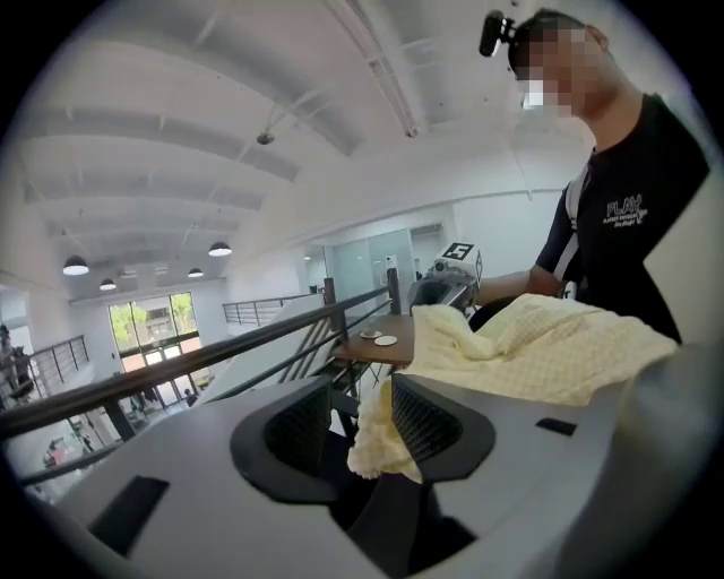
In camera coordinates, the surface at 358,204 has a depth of 310.8 centimetres.
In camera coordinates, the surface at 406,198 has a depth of 266.8 centimetres.
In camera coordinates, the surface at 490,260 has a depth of 288.7 centimetres.
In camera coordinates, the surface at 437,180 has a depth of 238.2 centimetres.
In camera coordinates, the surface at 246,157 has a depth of 239.4 centimetres.
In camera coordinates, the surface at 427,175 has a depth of 243.8 centimetres.
